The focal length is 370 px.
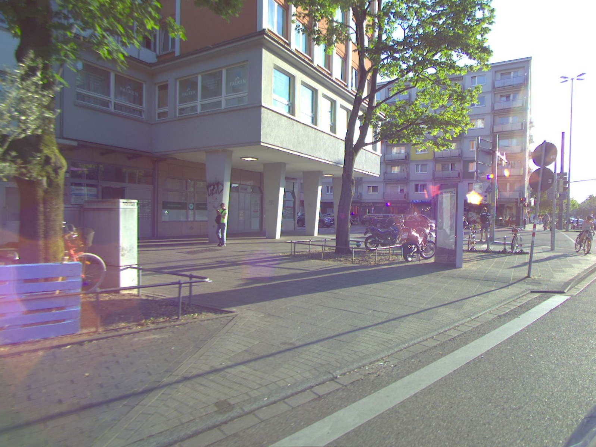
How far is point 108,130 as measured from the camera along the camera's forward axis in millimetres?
16542

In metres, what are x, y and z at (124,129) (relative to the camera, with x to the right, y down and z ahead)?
(-7.91, -4.15, 17.19)

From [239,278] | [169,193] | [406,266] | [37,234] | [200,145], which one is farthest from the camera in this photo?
[169,193]

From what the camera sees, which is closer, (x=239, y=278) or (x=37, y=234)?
(x=37, y=234)

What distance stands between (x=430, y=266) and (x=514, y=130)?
45.3m

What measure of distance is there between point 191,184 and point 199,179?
2.61 ft

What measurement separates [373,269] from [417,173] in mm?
47334

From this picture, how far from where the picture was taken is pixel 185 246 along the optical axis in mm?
14441

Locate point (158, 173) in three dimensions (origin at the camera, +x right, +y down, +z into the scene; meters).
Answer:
(-6.96, -2.40, 18.72)

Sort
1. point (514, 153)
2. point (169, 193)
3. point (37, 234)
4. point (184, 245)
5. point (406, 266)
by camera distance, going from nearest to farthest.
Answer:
point (37, 234) < point (406, 266) < point (184, 245) < point (169, 193) < point (514, 153)

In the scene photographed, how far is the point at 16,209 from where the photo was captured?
46.8ft

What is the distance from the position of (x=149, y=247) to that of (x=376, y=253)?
332 inches

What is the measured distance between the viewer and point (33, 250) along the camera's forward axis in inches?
198

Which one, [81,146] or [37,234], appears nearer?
[37,234]

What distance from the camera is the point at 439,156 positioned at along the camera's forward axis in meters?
51.0

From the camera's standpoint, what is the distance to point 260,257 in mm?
11723

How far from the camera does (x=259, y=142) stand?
48.6 ft

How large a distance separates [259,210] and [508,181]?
37904 mm

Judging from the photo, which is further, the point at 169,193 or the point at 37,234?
the point at 169,193

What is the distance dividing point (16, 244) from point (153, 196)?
549 inches

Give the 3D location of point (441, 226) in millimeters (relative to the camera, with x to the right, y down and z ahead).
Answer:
(4449, 99, 11261)

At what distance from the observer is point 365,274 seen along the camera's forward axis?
859cm

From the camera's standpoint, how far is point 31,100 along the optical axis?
13.5 ft
